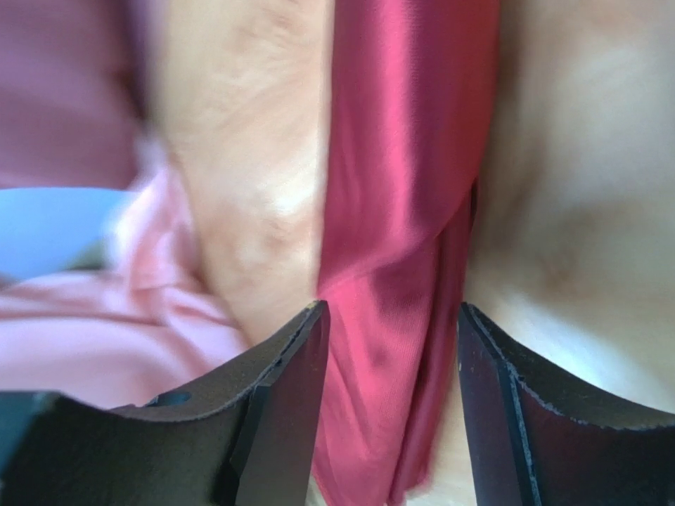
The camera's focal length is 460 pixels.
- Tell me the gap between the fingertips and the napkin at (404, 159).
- ~5.0 cm
